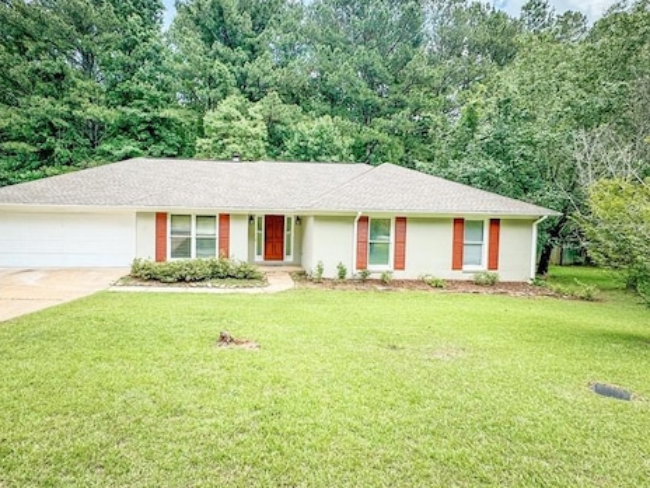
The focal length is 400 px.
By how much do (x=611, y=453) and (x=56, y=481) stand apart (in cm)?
422

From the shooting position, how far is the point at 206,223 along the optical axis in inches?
502

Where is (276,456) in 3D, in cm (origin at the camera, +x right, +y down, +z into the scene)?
(-39, 162, 306)

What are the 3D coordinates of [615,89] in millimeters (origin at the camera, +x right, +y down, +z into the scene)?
(9436, -5108, 13918)

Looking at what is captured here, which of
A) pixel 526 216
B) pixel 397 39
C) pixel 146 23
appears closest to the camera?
pixel 526 216

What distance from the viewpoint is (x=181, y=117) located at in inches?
877

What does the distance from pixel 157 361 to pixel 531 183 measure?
14.3m

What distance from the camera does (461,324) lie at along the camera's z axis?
7.66m

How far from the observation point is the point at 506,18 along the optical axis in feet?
93.5

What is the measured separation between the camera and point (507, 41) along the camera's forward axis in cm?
2815

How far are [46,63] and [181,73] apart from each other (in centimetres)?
718

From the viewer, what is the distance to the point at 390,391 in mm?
4371

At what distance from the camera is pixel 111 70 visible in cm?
2135

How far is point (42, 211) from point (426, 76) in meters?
22.5

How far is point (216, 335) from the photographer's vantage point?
5.98 metres

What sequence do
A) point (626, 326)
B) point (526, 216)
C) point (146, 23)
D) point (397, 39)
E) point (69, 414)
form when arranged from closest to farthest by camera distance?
point (69, 414), point (626, 326), point (526, 216), point (146, 23), point (397, 39)

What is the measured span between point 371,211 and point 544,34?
16469 millimetres

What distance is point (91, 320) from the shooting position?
641 cm

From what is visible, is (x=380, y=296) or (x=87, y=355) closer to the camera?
(x=87, y=355)

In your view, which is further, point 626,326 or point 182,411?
point 626,326

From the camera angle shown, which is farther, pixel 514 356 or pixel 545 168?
pixel 545 168

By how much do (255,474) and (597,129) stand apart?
15.5 metres

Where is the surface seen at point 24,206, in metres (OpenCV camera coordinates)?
(-9.28, -1.15, 11.31)
